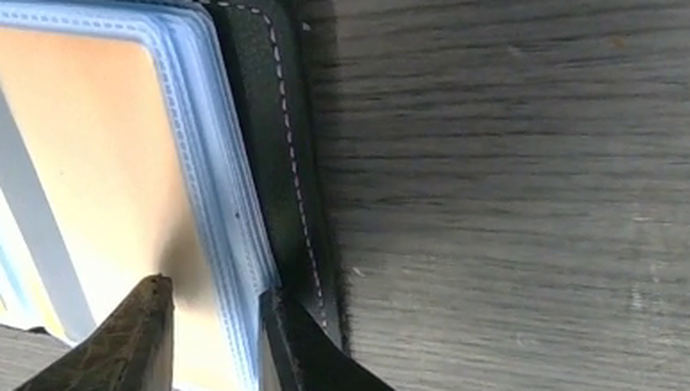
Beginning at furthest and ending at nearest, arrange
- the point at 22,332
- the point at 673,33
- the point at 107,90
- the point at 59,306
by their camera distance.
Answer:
the point at 22,332, the point at 59,306, the point at 107,90, the point at 673,33

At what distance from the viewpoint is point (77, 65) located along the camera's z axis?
0.391 feet

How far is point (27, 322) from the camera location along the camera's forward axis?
0.183 metres

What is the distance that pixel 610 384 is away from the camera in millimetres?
139

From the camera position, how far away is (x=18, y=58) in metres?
0.124

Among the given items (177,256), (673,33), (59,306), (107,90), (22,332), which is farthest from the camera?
(22,332)

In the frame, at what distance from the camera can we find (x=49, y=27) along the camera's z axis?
116mm

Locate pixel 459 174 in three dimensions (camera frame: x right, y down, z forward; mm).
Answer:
(17, -3, 121)

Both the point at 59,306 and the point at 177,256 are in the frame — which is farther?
the point at 59,306

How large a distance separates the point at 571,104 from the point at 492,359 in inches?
2.23

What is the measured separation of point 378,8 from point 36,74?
0.193ft

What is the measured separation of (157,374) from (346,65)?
5.5cm

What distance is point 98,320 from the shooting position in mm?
168

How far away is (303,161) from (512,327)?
1.86 inches

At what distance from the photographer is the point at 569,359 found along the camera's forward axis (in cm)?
13.9

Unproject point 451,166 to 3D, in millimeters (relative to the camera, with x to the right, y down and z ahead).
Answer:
(16, -4, 121)

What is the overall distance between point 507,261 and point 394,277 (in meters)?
0.021

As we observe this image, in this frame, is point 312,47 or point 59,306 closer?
point 312,47

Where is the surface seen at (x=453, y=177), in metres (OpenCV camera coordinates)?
(0.016, -0.003, 0.122)

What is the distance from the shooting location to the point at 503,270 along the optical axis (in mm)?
131

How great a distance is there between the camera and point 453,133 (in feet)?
0.383

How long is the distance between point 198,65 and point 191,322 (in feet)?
0.198

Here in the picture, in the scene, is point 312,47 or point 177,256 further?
point 177,256
